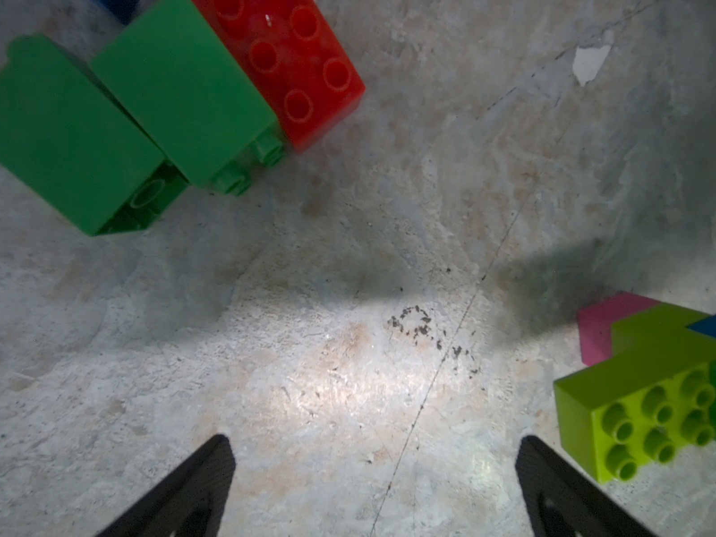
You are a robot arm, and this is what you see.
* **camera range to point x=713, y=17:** 5.4 inches
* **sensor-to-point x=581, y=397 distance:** 4.0 inches
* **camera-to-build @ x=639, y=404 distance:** 3.9 inches
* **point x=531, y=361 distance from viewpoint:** 6.2 inches
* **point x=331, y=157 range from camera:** 5.0 inches
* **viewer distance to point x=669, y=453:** 4.0 inches
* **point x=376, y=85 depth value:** 4.9 inches
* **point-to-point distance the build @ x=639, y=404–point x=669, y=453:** 0.9 inches
